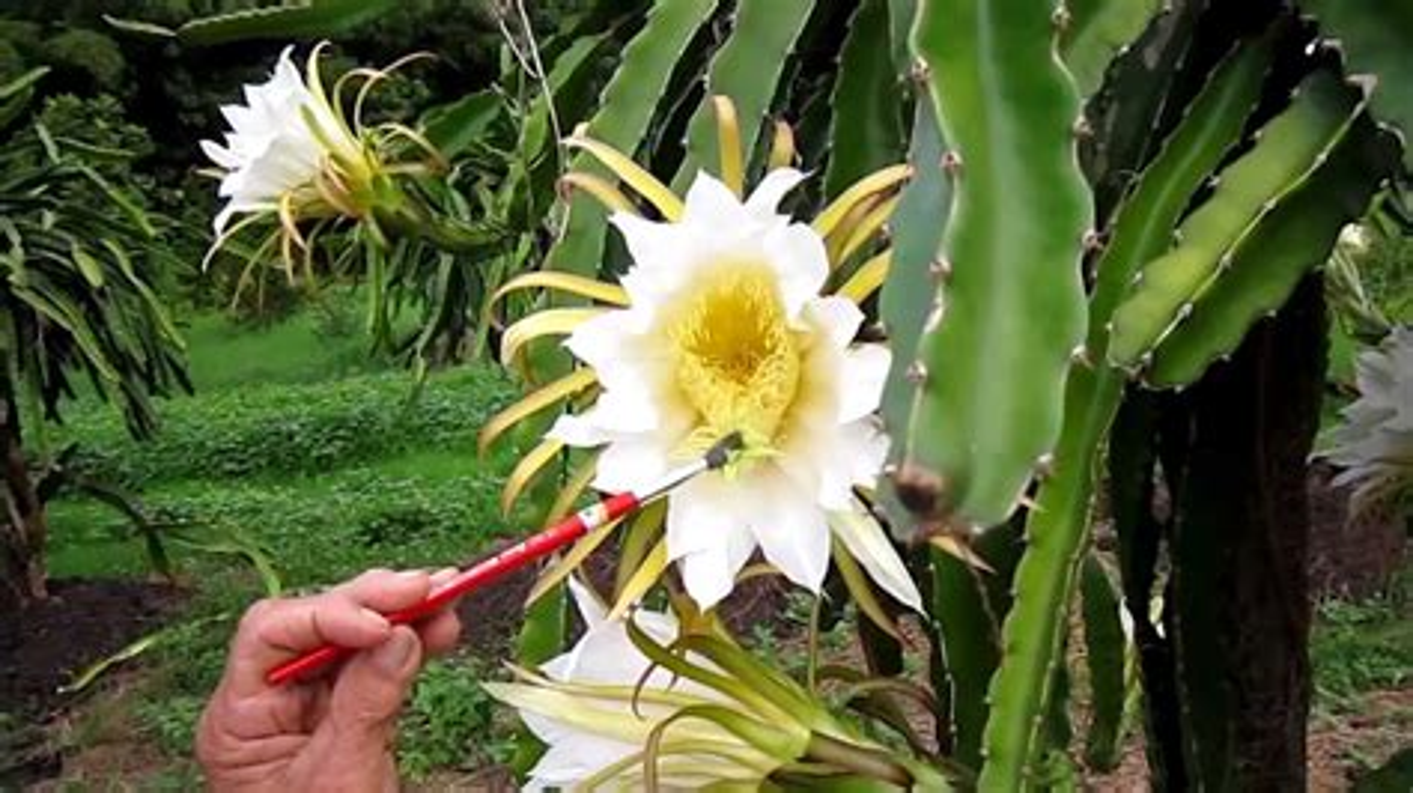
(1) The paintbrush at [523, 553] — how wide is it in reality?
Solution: 0.7 centimeters.
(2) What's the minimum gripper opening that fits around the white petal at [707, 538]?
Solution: 3.0 centimeters.
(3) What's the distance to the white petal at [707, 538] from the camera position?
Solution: 115.5 centimeters.
